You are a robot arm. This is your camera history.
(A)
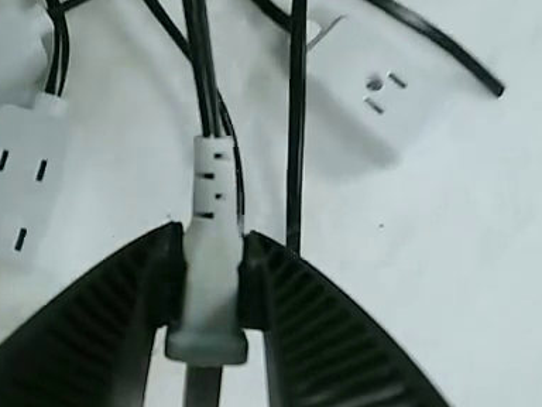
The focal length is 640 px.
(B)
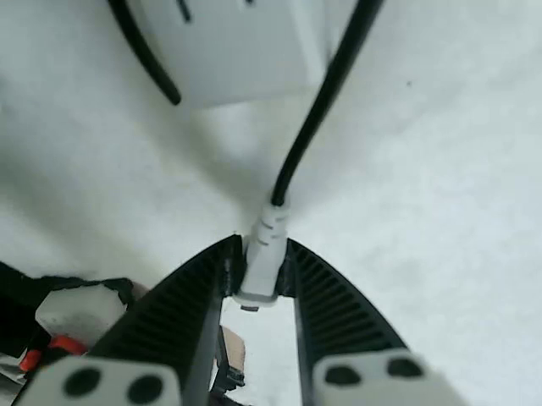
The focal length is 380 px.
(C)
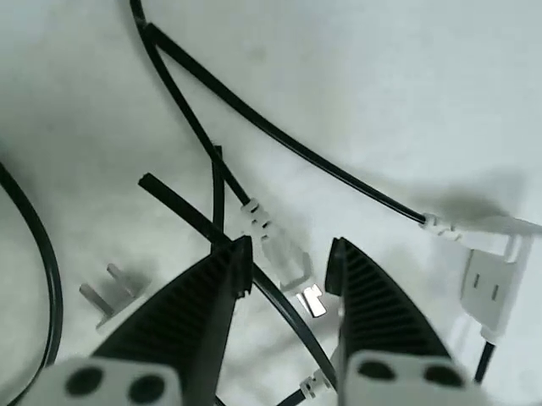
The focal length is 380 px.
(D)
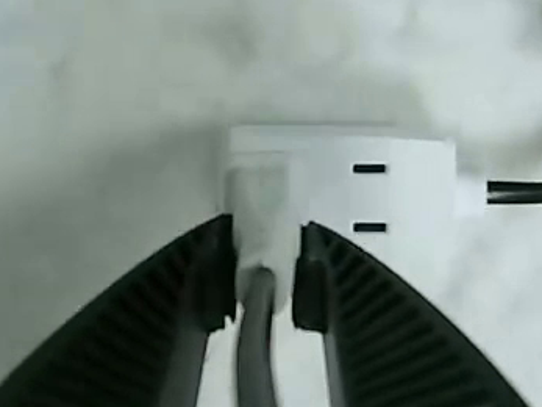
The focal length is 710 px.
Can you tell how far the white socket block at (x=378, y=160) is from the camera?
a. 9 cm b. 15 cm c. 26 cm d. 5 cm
b
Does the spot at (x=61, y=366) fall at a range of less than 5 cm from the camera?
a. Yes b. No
b
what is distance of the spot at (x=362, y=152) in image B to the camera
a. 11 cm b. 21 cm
a
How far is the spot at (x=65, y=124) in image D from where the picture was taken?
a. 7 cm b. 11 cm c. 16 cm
c
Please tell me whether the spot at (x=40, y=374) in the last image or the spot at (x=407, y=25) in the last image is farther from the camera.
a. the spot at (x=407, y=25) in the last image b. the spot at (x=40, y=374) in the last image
a
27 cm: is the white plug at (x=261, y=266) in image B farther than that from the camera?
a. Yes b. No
b
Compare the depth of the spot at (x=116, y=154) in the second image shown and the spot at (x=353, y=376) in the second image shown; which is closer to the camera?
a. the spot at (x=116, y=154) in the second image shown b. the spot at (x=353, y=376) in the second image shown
b
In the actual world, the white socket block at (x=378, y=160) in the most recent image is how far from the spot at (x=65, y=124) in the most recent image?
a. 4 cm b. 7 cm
b
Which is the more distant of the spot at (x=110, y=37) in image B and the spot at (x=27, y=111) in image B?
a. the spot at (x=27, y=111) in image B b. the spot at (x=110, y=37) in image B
a
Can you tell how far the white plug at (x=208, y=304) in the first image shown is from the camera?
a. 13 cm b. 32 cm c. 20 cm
a
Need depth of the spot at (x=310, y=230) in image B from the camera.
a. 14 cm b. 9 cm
a
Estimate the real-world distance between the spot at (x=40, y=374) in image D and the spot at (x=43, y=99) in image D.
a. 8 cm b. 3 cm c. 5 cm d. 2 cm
a
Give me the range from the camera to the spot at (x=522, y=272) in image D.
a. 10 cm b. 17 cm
b
